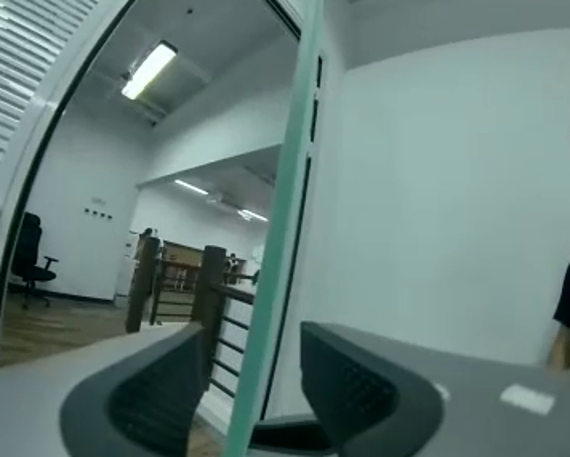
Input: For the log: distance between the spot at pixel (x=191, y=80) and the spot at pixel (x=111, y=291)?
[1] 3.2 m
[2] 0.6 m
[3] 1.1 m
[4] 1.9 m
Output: 1
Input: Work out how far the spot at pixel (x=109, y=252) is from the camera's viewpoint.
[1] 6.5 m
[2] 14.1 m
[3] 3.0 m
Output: 3
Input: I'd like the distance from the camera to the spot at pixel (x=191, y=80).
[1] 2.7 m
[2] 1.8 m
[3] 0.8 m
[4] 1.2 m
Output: 1
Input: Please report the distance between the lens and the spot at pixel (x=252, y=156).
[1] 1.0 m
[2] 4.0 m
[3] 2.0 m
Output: 3
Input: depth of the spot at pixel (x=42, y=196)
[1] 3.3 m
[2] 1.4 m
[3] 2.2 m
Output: 3
